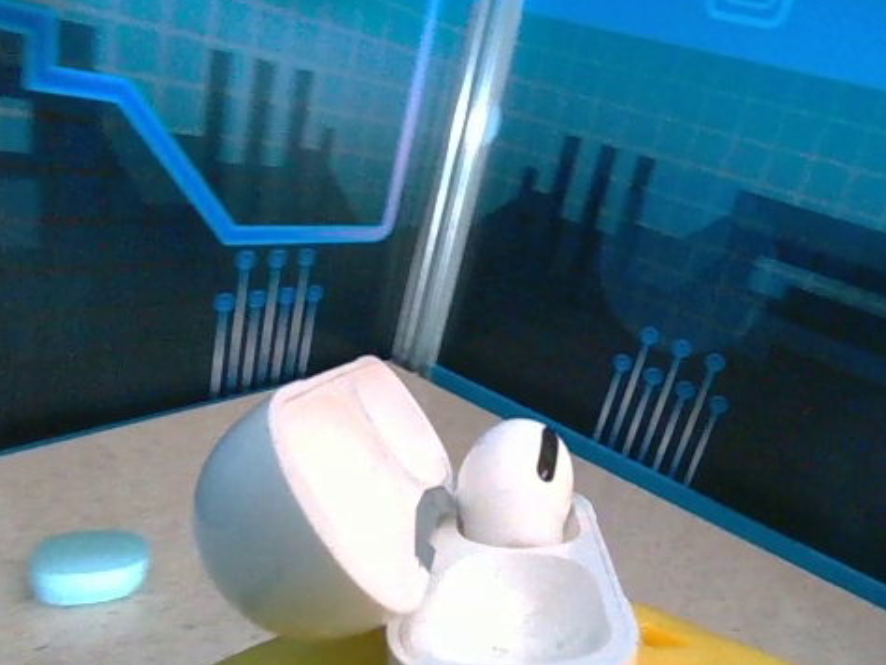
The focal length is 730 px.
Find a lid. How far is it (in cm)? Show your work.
Location: (311, 553)
Edges: (279, 391), (373, 627)
Size in pixels = √((373 - 279)² + (627 - 391)²) = 254 px
Actual size ≈ 2.2 cm
Distance = focal length × actual size / size in pixels = 730 × 2.2 / 254 = 6.3 cm
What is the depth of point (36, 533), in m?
0.445
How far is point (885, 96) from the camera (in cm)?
61.0
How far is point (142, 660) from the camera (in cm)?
37.9
